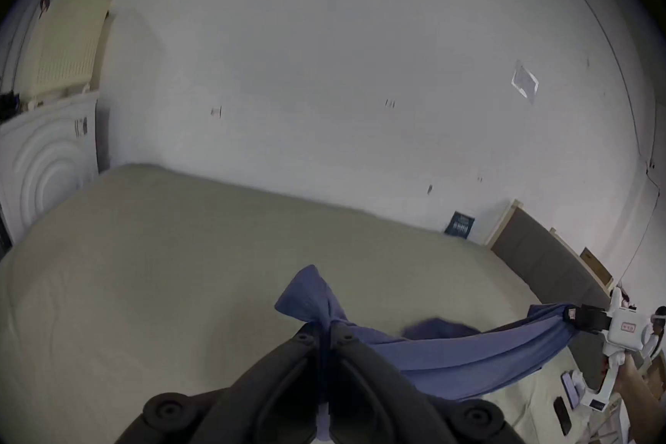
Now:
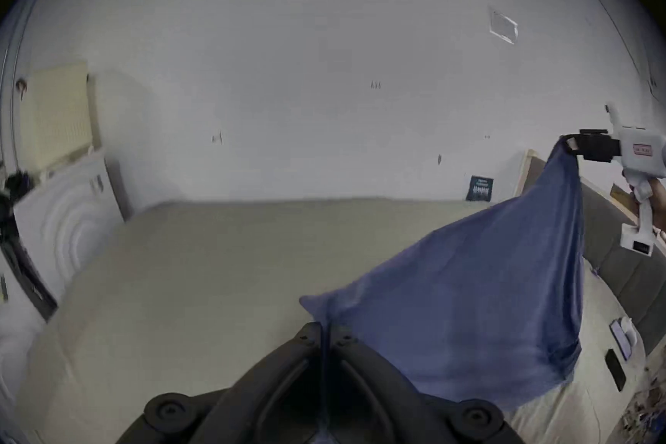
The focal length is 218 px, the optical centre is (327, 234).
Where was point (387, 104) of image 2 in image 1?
[394, 123]
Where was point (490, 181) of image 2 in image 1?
[471, 220]
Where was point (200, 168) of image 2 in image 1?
[189, 137]
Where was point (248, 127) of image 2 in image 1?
[250, 108]
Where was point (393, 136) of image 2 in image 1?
[392, 156]
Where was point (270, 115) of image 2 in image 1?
[277, 102]
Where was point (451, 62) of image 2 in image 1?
[466, 100]
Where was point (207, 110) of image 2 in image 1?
[215, 79]
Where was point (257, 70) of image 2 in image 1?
[278, 53]
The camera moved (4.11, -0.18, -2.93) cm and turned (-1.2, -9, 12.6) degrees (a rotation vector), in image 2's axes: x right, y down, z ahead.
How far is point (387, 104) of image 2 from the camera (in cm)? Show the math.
Same point in image 1: (394, 123)
Lens distortion: too large to triangulate
Depth by eye ≈ 73.7 cm
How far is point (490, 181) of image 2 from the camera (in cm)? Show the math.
Same point in image 1: (471, 220)
Lens distortion: too large to triangulate
Depth by eye ≈ 93.1 cm
